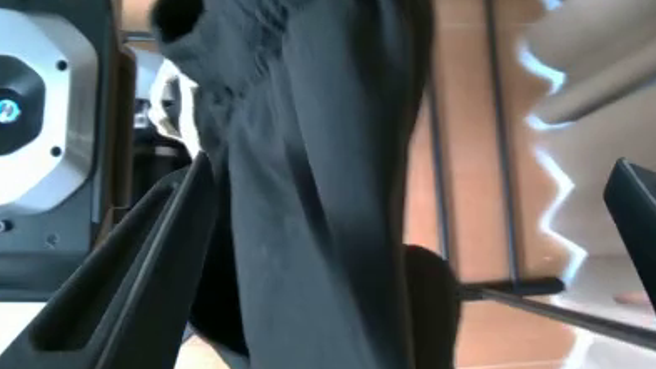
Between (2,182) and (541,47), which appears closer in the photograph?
(2,182)

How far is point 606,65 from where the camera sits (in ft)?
3.308

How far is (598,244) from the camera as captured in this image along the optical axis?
1128mm

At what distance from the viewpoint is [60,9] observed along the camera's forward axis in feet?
1.356

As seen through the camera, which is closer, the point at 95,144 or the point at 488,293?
the point at 95,144

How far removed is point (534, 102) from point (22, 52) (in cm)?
116.3

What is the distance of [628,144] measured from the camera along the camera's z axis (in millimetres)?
961

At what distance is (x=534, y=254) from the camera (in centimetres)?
125.3

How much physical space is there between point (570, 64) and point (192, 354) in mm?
1101

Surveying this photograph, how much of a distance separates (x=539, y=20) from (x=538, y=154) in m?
0.317

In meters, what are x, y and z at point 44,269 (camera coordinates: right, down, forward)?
(-0.198, 0.060, 0.390)

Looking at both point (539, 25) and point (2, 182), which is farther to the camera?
point (539, 25)

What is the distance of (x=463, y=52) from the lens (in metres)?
1.314

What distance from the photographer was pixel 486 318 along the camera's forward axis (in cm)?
123.4

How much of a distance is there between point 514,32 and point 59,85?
3.859 ft

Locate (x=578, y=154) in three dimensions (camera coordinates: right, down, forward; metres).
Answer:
(0.559, -0.067, 1.149)

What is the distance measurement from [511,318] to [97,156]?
107.9cm

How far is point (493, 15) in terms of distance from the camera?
1.321 m

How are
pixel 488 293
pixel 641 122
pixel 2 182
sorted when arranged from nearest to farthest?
pixel 2 182 < pixel 641 122 < pixel 488 293

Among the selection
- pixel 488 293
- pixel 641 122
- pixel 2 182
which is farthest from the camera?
pixel 488 293

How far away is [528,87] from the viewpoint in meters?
1.302

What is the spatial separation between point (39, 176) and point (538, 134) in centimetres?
114.7

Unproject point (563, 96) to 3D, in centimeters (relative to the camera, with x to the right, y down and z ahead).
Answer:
(51.9, -19.5, 114.2)
